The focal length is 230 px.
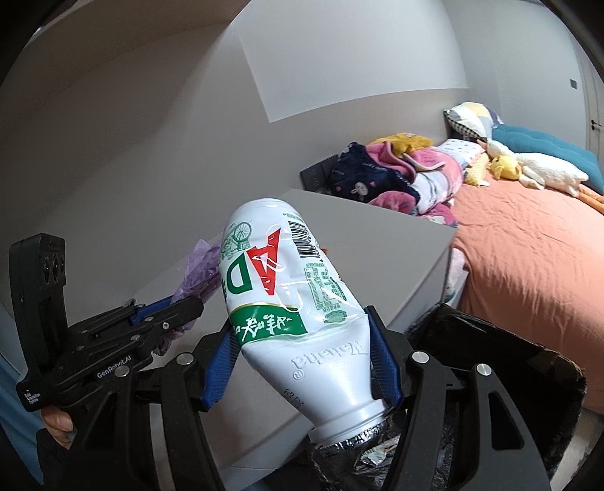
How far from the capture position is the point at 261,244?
0.371ft

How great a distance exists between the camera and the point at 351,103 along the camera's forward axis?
71.2 centimetres

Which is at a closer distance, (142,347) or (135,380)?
(135,380)

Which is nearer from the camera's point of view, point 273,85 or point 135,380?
point 135,380

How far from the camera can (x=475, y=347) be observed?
28.5cm

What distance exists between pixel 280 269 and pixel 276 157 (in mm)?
595

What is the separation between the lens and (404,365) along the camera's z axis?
7.1 cm

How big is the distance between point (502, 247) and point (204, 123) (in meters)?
0.990

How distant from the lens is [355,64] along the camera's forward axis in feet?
2.145

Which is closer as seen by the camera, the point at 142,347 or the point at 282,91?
the point at 142,347

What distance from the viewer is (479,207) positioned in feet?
2.541

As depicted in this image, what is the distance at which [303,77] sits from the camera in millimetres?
568

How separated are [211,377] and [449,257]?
424 mm

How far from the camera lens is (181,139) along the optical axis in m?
0.447

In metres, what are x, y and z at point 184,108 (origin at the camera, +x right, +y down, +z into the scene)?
(-0.282, -0.344, 0.417)

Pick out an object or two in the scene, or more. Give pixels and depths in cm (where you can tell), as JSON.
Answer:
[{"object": "white plastic bottle", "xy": [291, 302], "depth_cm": 10.0}, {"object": "black-lined trash bin", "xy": [491, 363]}, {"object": "purple bag", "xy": [198, 272], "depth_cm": 17.1}, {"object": "orange sheet", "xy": [529, 257]}]

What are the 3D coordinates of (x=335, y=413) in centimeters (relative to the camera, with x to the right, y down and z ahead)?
(1.1, 5.7, 6.8)

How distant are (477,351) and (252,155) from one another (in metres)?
0.676
